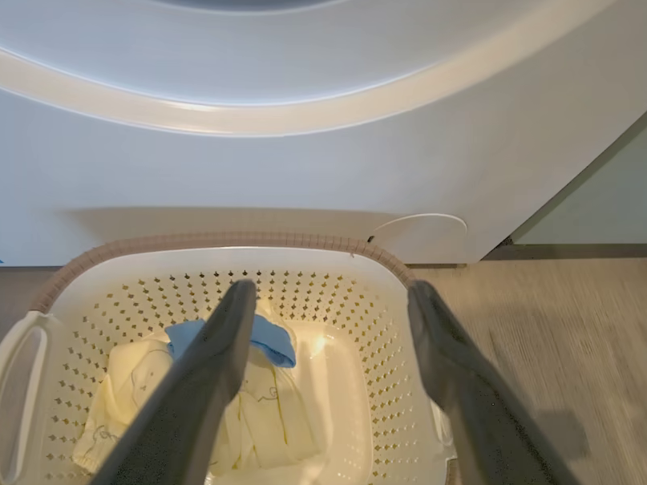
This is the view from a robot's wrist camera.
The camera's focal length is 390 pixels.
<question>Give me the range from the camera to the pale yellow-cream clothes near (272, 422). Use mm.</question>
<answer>368 mm</answer>
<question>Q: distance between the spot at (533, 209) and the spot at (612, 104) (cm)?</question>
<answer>13 cm</answer>
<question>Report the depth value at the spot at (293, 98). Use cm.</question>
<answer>25 cm</answer>
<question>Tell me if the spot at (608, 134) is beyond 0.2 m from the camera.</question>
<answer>Yes</answer>
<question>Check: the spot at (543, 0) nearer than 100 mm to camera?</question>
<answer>No</answer>
